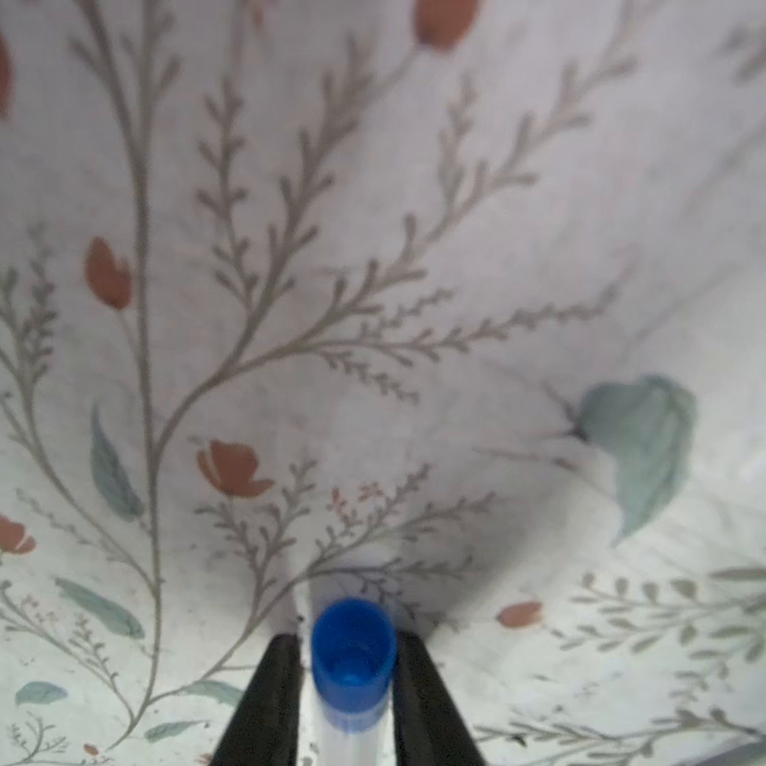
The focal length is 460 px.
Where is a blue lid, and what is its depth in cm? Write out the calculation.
Position in the image: (353, 644)
Edges: (311, 656), (395, 656)
Span in pixels = 395 - 311 = 84 px
True span ~ 1.6 cm
Depth = focal length * true span / span in pixels = 460 * 1.6 / 84 = 8.8 cm
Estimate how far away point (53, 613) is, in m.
0.109
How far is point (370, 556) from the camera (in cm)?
8.1
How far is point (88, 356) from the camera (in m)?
0.066
